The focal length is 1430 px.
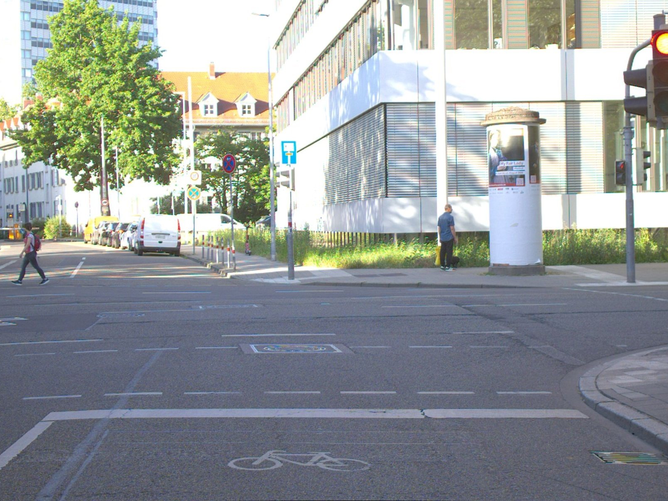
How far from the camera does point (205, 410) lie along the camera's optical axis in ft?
38.4

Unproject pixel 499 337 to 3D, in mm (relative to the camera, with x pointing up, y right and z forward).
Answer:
(-1109, 2140, 18460)

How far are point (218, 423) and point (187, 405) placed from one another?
3.81 ft

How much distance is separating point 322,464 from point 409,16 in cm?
4355

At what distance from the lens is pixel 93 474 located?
8.72 metres

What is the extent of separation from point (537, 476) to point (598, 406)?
3.62m

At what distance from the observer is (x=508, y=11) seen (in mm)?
52245

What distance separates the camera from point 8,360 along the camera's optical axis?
16295 mm

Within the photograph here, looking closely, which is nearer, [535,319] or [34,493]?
[34,493]

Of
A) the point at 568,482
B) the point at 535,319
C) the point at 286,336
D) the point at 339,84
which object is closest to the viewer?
the point at 568,482

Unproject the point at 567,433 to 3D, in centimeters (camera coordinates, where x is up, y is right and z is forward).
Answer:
(-136, 175, 1071)

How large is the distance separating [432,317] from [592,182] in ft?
89.1

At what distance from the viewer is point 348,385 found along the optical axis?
1334cm

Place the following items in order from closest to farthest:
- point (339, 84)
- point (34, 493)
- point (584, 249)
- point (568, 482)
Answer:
point (34, 493), point (568, 482), point (584, 249), point (339, 84)

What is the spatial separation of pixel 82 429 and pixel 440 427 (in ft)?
8.88

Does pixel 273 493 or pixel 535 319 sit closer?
pixel 273 493

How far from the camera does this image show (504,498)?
816cm

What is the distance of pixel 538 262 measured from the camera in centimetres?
3610

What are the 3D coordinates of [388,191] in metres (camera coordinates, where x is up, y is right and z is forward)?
(2.04, 1.90, 49.38)

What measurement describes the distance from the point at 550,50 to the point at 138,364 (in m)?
34.5

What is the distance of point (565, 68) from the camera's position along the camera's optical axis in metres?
47.4

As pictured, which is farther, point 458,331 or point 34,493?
point 458,331

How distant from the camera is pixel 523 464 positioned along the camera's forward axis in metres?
9.35
